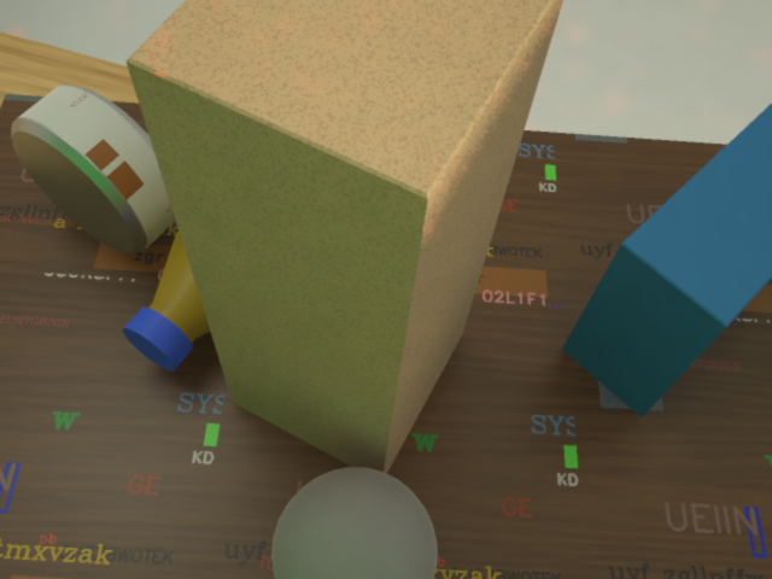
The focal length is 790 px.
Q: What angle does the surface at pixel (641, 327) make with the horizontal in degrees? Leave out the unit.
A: 90
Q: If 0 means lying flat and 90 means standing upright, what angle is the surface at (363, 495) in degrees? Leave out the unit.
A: 27
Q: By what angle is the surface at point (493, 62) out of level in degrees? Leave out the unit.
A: 0
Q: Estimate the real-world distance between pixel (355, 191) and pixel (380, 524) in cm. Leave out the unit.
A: 15.5
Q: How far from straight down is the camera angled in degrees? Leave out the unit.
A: 30
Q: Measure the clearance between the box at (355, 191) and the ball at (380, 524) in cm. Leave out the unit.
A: 0.6
